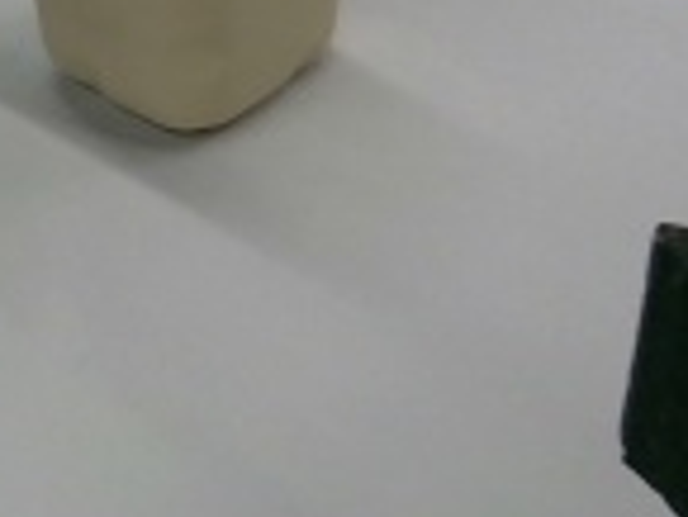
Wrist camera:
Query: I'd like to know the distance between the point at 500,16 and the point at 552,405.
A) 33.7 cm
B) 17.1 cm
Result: B) 17.1 cm
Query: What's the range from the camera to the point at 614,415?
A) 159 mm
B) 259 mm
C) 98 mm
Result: B) 259 mm
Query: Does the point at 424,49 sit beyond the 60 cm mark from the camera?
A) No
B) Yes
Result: A) No
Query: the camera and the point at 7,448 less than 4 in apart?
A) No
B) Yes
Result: A) No
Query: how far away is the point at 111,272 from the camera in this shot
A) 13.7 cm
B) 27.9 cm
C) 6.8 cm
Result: B) 27.9 cm
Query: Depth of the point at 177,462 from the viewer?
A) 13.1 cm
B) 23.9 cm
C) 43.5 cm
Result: B) 23.9 cm
